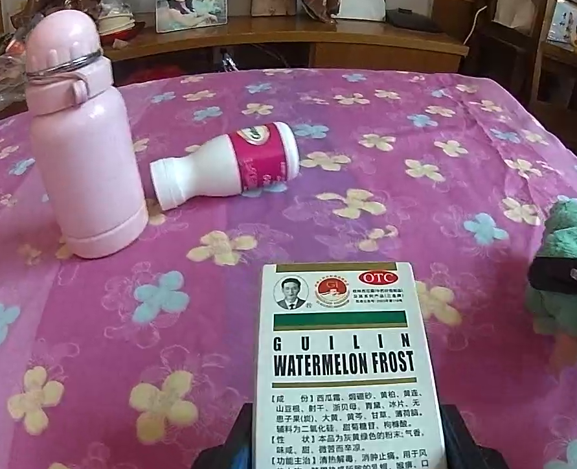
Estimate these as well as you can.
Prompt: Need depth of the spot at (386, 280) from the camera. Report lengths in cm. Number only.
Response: 12.2

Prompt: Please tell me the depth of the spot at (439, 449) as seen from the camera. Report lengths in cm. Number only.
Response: 8.5

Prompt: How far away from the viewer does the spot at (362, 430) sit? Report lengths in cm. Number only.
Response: 9.0

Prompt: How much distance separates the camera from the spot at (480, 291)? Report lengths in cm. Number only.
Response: 23.3

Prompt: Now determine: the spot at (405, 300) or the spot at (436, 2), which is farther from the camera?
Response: spot at (436, 2)

